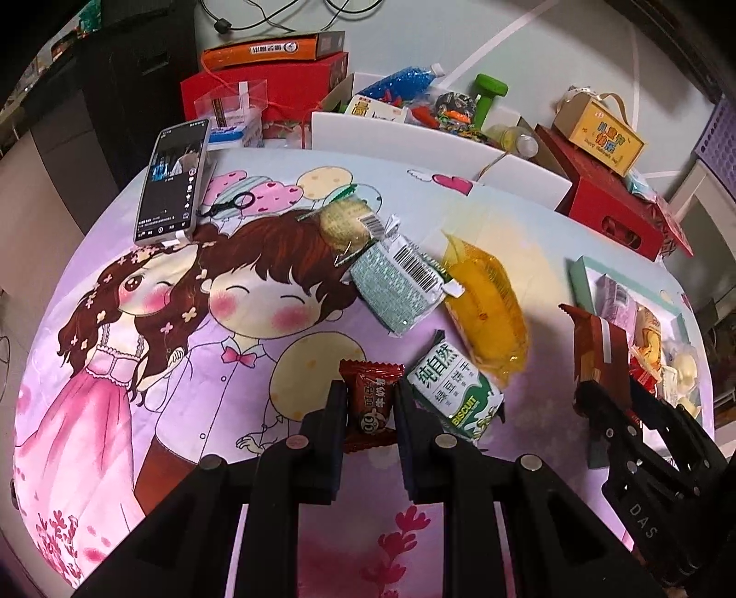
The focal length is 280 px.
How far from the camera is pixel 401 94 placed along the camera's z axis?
0.44m

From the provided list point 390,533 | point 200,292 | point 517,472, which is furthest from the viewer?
point 200,292

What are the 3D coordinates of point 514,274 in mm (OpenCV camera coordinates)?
(147, -42, 252)

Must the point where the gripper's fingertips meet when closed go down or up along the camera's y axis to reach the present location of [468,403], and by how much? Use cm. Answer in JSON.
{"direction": "down", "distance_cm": 2.0}

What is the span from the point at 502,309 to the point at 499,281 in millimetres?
21

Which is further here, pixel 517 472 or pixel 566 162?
pixel 566 162

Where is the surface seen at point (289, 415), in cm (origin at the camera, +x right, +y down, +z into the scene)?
(-5.0, 6.3, 16.9)

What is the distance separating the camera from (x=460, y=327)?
19.1cm

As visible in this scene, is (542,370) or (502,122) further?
(502,122)

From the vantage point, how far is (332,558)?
0.420 ft

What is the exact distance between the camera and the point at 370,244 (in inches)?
8.95

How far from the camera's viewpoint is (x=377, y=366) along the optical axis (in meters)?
0.12

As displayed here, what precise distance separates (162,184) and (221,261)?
0.14 metres

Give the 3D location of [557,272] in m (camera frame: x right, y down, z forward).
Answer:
(0.217, -0.051, 0.267)

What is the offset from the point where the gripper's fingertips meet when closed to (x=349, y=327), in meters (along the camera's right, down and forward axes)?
(-0.012, -0.027, 0.072)

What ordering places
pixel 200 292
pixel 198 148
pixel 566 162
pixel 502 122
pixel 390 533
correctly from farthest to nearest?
pixel 502 122 > pixel 566 162 > pixel 198 148 > pixel 200 292 > pixel 390 533

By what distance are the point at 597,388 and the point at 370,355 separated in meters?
0.15

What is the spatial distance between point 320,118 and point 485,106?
1.293 feet

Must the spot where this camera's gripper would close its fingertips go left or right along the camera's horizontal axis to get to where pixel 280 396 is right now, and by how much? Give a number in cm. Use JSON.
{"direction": "left", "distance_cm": 5.6}

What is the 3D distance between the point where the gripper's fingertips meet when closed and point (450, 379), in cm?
6.7

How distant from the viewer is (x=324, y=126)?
0.33 meters

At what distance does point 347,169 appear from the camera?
29.8 centimetres

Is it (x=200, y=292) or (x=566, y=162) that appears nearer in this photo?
(x=200, y=292)

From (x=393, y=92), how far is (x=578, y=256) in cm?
45.9

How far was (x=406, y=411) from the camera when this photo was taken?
9.6 cm

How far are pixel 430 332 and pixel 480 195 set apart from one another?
21.2 centimetres

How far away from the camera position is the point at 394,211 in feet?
0.88
